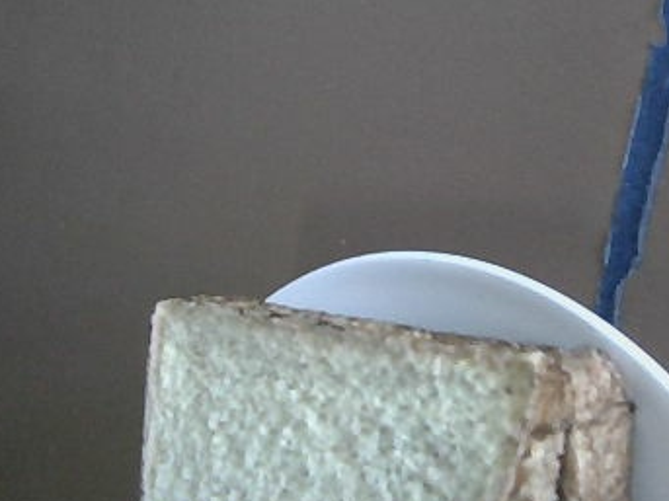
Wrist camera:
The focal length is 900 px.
depth from camera for point (260, 14)
Give it in millimetres.
Along the camera's viewing axis, point (260, 14) is 314 millimetres out.
Does point (471, 16) or point (34, 12) sit farther from the camera?
Between point (471, 16) and point (34, 12), the more distant from the lens is point (34, 12).
Check whether the distance from the camera to point (178, 359) is below 400 millimetres. Write 1 for yes and 0 for no.
1
So how far away from us is point (94, 462) in this picture in millimetres?
The depth at point (94, 462) is 355 millimetres.
please estimate depth for point (219, 162)
Give it in millimetres.
Looking through the camera, point (219, 162) is about 321 millimetres away.
Tell me the distance from the viewpoint to point (562, 36). Give it in millimetres.
Relative to the camera, point (562, 36) sits at a depth of 223 millimetres.
